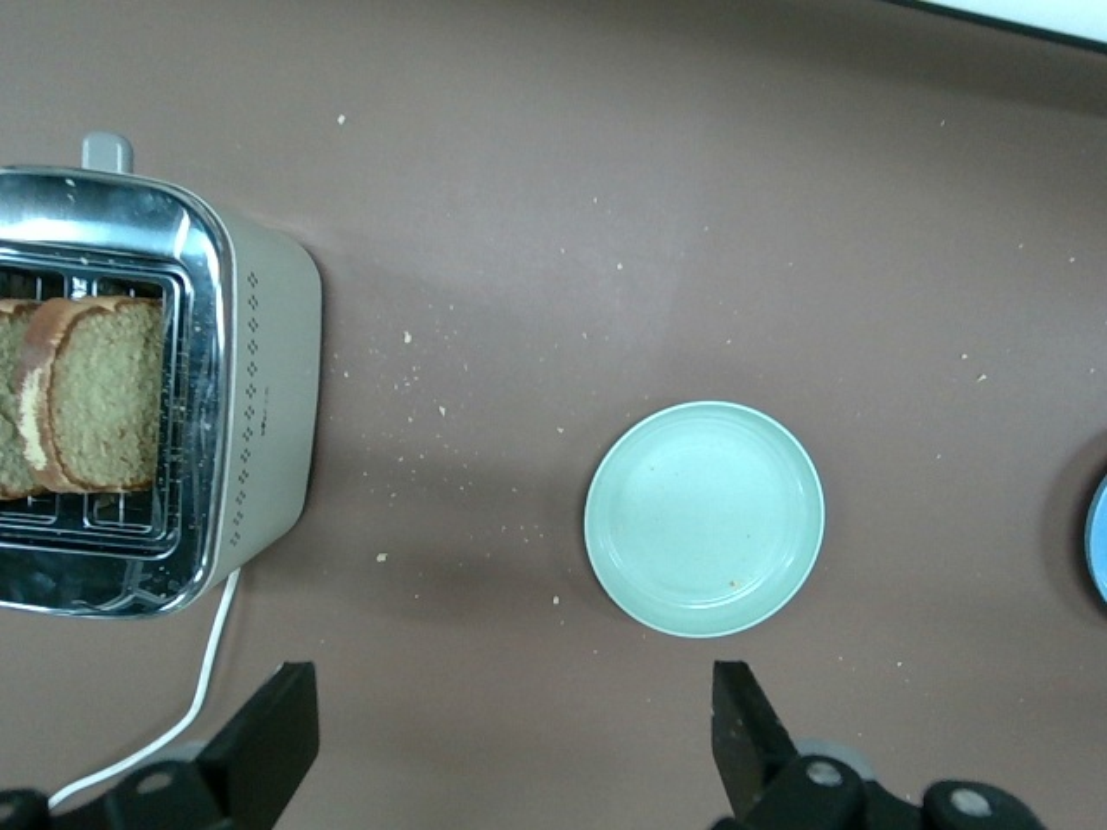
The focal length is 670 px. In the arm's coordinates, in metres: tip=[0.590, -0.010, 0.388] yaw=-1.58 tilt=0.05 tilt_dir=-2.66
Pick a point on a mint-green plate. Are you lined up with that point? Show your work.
Mint-green plate: at (704, 510)
Where the gripper would land: (535, 433)
Error right in the image ≈ 0.141 m
Error up in the image ≈ -0.069 m
Image right, in the arm's axes = (cos(yaw), sin(yaw)) = (cos(-1.58), sin(-1.58)) = (-0.009, -1.000)
Image up, in the arm's axes = (-sin(yaw), cos(yaw)) = (1.000, -0.009)
Move = error right × image right + error up × image up = 0.141 × (-0.009, -1.000) + (-0.069) × (1.000, -0.009) = (-0.070, -0.140) m
Target = tip + move = (0.590, -0.010) + (-0.070, -0.140) = (0.520, -0.150) m
Distance to move = √((-0.070)² + (-0.140)²) = 0.157 m
Lined up (within 0.02 m)? 0.157 ≥ 0.02, so no
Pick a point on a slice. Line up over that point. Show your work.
Slice: at (90, 362)
Where the gripper would land: (535, 433)
Error right in the image ≈ -0.223 m
Error up in the image ≈ 0.074 m
Image right, in the arm's axes = (cos(yaw), sin(yaw)) = (cos(-1.58), sin(-1.58)) = (-0.009, -1.000)
Image up, in the arm's axes = (-sin(yaw), cos(yaw)) = (1.000, -0.009)
Move = error right × image right + error up × image up = -0.223 × (-0.009, -1.000) + 0.074 × (1.000, -0.009) = (0.076, 0.222) m
Target = tip + move = (0.590, -0.010) + (0.076, 0.222) = (0.666, 0.212) m
Distance to move = √(0.076² + 0.222²) = 0.235 m
Lined up already (within 0.02 m)? 0.235 ≥ 0.02, so no
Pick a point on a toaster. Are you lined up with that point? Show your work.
Toaster: at (94, 229)
Where the gripper would land: (535, 433)
Error right in the image ≈ -0.228 m
Error up in the image ≈ 0.143 m
Image right, in the arm's axes = (cos(yaw), sin(yaw)) = (cos(-1.58), sin(-1.58)) = (-0.009, -1.000)
Image up, in the arm's axes = (-sin(yaw), cos(yaw)) = (1.000, -0.009)
Move = error right × image right + error up × image up = -0.228 × (-0.009, -1.000) + 0.143 × (1.000, -0.009) = (0.145, 0.227) m
Target = tip + move = (0.590, -0.010) + (0.145, 0.227) = (0.735, 0.217) m
Distance to move = √(0.145² + 0.227²) = 0.269 m
Lined up (within 0.02 m)? 0.269 ≥ 0.02, so no
